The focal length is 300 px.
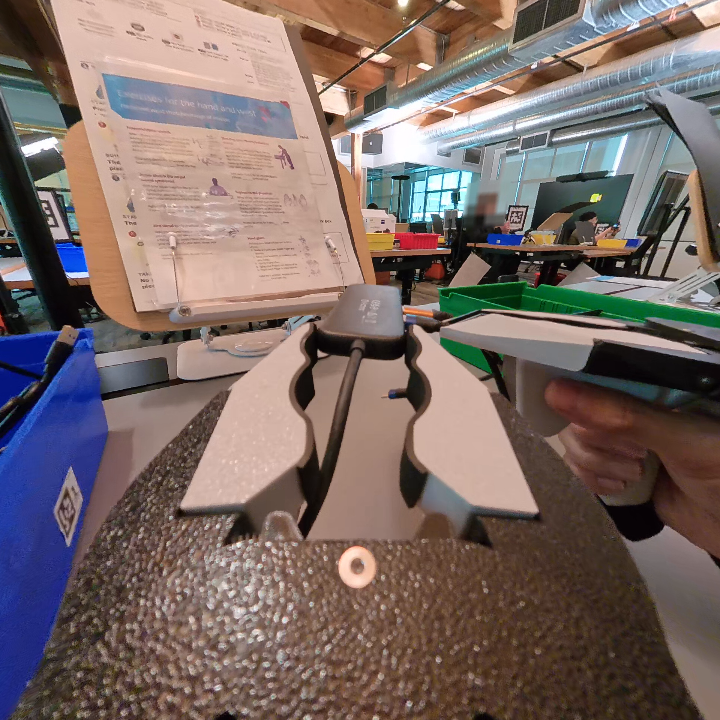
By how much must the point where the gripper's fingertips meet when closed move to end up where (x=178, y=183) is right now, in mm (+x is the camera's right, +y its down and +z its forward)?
(-210, -190, 198)

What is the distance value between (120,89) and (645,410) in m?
0.547

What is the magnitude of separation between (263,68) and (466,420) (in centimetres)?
57.8

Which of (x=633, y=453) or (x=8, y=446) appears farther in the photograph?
(x=633, y=453)

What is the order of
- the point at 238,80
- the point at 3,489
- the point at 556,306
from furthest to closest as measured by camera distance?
the point at 556,306 > the point at 238,80 > the point at 3,489

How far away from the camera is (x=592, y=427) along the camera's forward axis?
0.459ft

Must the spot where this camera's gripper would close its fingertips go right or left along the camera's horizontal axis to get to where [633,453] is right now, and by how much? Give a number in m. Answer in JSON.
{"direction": "right", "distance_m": 0.140}

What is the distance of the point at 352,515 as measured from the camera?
21.9cm

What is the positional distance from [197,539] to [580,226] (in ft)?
16.937

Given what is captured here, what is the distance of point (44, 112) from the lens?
4.366 meters

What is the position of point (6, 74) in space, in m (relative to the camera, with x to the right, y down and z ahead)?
(-4.676, -3.774, 3.992)

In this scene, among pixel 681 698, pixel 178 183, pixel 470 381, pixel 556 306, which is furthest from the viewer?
pixel 556 306

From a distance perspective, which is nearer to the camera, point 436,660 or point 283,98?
point 436,660

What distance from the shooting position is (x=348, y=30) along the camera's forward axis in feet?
12.138

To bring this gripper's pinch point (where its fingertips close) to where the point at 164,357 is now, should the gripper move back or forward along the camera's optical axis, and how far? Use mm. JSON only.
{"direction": "forward", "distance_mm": 318}

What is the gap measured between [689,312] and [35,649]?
0.640m

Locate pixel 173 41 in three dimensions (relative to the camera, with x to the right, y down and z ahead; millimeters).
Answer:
(-232, -397, 376)

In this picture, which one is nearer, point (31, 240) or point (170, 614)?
point (170, 614)

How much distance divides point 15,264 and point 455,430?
6.957ft

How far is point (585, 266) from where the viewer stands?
355.9 cm

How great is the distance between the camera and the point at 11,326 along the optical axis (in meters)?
1.255

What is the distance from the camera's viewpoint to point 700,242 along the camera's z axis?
27.03 inches

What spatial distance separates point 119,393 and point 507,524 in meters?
0.453

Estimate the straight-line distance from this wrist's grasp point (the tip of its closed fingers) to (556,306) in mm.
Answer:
509

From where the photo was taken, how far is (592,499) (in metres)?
0.064

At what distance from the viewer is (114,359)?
46.3 cm

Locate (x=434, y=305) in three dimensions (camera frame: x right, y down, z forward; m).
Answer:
(0.205, -0.150, 0.828)
